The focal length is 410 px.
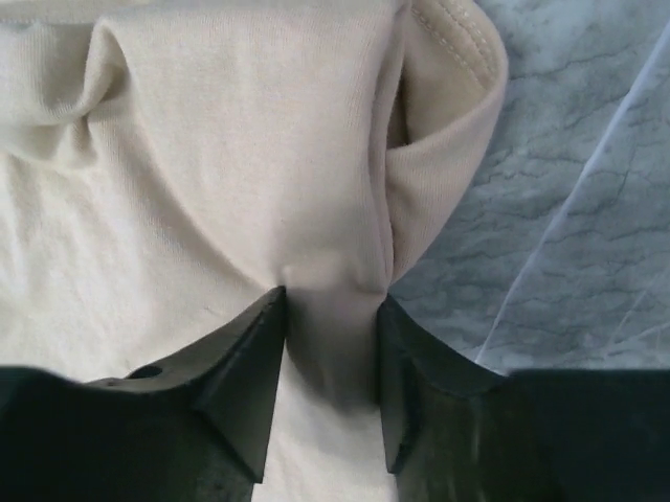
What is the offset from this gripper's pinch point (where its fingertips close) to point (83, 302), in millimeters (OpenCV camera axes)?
(-108, 5, 29)

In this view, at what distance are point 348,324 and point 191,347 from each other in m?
0.05

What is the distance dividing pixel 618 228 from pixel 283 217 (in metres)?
0.10

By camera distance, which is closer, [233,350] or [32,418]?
[32,418]

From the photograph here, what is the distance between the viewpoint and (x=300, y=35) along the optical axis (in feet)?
0.33

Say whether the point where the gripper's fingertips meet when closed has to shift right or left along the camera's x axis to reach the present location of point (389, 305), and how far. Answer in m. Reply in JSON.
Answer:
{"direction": "right", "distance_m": 0.019}

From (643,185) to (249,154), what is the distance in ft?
0.36

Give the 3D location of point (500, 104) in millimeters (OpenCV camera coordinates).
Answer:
(42, -38, 108)

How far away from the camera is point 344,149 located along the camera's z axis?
0.350 ft

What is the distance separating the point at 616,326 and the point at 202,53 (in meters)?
0.15

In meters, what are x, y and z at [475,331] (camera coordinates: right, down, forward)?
(0.046, 0.029, 0.144)

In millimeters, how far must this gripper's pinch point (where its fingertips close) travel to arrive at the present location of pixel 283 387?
37

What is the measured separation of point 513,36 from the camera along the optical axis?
10.8cm

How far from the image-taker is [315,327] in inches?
5.19

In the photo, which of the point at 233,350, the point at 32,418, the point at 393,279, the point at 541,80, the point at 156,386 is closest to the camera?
the point at 32,418

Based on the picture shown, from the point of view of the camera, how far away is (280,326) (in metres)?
0.14

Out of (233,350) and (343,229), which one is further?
(343,229)

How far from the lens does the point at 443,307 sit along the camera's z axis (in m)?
0.14

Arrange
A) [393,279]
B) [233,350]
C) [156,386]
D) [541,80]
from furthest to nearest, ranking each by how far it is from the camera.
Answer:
[393,279] → [541,80] → [233,350] → [156,386]

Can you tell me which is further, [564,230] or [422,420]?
[564,230]

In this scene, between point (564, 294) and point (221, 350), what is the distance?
10.6 cm

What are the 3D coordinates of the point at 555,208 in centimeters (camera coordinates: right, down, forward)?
(6.3, -1.2, 12.1)

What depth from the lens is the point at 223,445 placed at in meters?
0.08

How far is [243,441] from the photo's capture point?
9.4 cm

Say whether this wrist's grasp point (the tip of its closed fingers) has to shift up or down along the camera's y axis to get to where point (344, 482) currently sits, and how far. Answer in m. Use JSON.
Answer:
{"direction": "down", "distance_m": 0.076}

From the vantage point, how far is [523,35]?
0.350ft

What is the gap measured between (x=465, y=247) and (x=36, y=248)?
0.575 feet
